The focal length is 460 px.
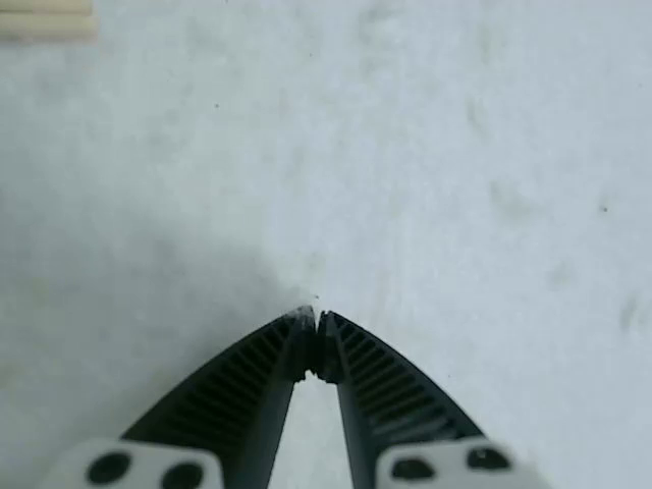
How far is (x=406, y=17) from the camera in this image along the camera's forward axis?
0.153 metres

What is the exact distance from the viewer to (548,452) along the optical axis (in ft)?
0.551

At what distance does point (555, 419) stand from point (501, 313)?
0.046 m

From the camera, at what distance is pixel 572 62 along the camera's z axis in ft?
0.576

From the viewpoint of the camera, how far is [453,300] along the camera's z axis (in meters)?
0.156

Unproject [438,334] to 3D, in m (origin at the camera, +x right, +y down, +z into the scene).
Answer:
(0.034, 0.030, 0.154)

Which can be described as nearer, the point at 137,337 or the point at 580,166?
the point at 137,337

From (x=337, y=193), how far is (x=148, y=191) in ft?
0.180

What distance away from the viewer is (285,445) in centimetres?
13.6

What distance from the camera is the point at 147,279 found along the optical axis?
4.93 inches

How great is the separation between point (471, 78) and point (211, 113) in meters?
0.090

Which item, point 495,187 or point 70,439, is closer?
point 70,439

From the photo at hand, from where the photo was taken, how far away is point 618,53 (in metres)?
0.184

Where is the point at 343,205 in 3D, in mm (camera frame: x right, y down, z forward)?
(3, -12, 144)

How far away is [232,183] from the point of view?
13.3 centimetres

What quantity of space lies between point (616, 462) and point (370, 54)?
0.179 meters

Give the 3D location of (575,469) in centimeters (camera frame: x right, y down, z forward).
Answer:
(8.9, 8.4, 17.2)

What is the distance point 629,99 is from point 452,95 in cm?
8.2

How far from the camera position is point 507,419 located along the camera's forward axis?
6.40 inches

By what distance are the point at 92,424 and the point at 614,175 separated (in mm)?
198

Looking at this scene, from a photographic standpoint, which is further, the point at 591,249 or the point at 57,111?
the point at 591,249
